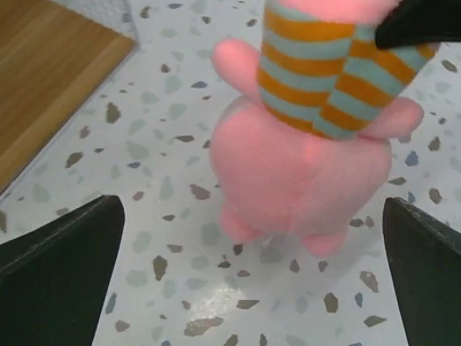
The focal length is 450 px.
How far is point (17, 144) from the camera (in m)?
0.406
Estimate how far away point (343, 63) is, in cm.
21.1
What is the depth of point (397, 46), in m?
0.217
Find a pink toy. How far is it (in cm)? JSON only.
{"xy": [300, 152], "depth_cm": 23.9}
